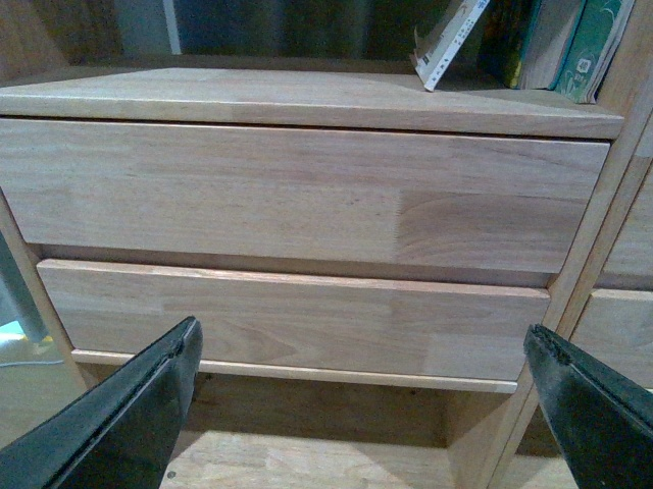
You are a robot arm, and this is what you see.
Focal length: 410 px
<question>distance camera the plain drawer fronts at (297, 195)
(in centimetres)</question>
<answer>That's 37.5 centimetres.</answer>
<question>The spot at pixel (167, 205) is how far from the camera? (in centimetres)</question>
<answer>It's about 39.3 centimetres away.</answer>
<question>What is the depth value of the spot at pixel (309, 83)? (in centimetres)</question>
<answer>That's 41.9 centimetres.</answer>
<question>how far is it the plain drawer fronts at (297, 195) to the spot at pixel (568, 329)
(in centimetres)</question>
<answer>approx 32.5 centimetres</answer>
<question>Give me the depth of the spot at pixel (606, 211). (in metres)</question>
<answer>About 0.359 metres.</answer>
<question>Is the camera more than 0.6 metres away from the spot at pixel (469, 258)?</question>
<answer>No.</answer>
